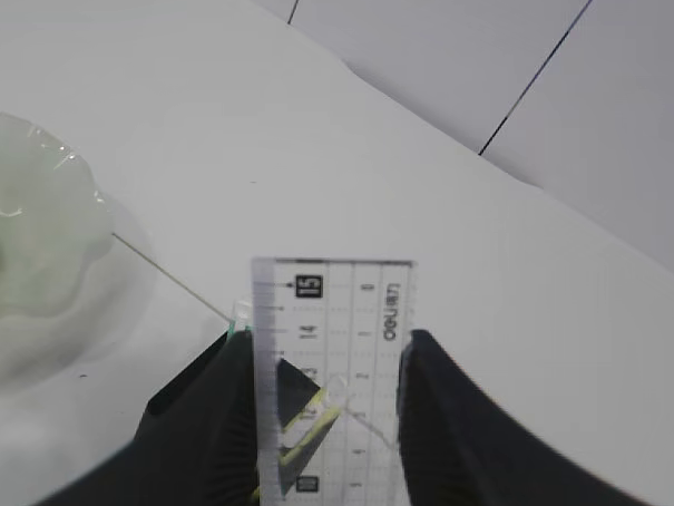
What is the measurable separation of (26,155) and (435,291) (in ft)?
1.305

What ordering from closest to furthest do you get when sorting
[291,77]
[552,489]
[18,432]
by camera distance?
[552,489] → [18,432] → [291,77]

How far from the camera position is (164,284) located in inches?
17.43

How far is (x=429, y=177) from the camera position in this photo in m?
0.770

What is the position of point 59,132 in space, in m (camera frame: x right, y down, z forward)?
(-0.265, -0.116, 0.520)

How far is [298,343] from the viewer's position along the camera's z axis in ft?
0.344

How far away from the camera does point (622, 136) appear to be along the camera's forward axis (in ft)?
2.683

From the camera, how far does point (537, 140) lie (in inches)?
34.50

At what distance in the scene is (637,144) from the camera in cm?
81.3

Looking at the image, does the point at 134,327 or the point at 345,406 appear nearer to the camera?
the point at 345,406

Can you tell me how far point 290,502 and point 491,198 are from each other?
2.386 feet

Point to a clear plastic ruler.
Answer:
(335, 353)

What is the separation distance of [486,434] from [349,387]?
0.037 meters

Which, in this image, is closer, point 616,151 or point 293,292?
point 293,292

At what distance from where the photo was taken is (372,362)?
0.353 ft

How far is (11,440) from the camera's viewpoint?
31.6 cm

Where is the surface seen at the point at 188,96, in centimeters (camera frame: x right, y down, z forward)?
(-18.1, -19.2, 66.3)

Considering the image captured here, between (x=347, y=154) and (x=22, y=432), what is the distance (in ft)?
1.648
